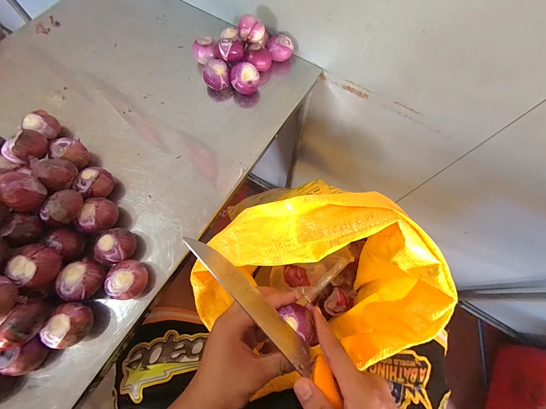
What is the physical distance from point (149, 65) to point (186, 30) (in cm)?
12.8

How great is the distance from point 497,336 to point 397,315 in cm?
116.3

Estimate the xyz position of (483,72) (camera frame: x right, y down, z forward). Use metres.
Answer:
(0.327, -0.205, 0.385)

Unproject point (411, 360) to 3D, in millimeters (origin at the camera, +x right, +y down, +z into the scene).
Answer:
(206, 232, 371)

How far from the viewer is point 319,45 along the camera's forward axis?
494mm

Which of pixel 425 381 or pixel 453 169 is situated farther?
pixel 453 169

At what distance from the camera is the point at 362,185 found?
78.9 cm

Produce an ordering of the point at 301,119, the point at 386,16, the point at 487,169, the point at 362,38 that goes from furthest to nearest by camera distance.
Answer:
the point at 301,119, the point at 487,169, the point at 362,38, the point at 386,16

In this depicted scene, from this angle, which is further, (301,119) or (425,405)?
(301,119)

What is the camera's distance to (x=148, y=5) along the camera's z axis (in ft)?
1.892

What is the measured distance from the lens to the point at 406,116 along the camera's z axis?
51.6 cm

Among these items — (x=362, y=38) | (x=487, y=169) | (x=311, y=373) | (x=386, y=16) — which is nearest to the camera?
(x=311, y=373)

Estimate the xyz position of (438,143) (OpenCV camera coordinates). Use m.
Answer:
(0.354, -0.131, 0.532)

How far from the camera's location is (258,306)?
0.251 metres

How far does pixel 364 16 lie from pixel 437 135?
0.912ft

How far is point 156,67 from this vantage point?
51.2cm

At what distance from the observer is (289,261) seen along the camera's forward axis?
0.313 meters

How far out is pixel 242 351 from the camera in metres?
0.274

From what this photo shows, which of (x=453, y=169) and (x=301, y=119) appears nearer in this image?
(x=453, y=169)

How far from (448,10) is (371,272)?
400 mm

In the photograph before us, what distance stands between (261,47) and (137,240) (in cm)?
42.8

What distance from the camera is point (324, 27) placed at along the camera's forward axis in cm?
46.1

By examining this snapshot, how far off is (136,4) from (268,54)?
354mm
